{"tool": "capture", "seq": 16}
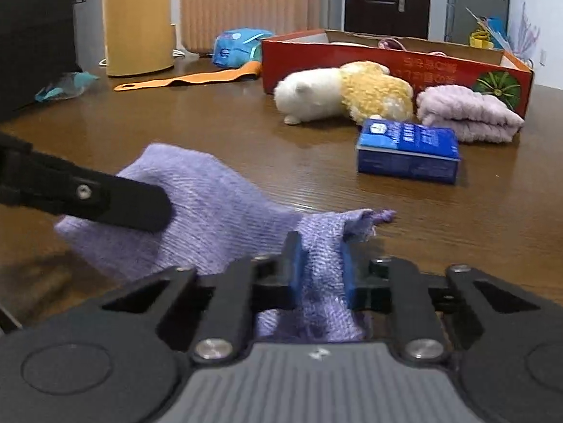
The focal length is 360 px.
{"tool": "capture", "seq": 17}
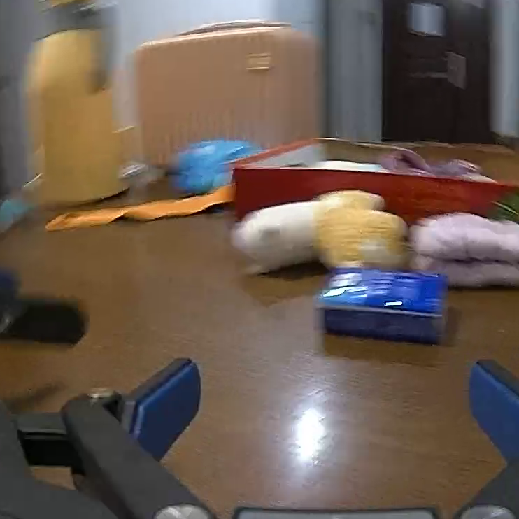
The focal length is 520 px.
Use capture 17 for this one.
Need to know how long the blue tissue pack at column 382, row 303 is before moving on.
76 mm.

